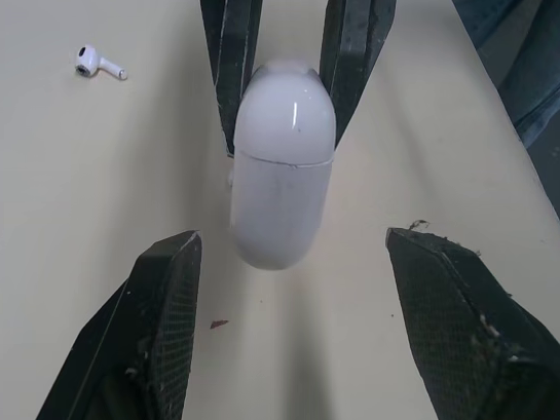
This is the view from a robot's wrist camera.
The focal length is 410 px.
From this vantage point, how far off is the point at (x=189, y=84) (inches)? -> It's 8.7 inches away.
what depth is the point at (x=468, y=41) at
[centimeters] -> Its depth is about 29.3 centimeters.
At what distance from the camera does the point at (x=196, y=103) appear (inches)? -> It's about 8.4 inches away.
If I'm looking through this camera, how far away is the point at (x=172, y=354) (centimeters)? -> Around 6.9 centimeters.
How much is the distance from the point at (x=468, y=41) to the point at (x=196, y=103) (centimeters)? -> That's roughly 20.7 centimeters.
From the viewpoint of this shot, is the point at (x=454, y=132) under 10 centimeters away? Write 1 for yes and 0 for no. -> 0
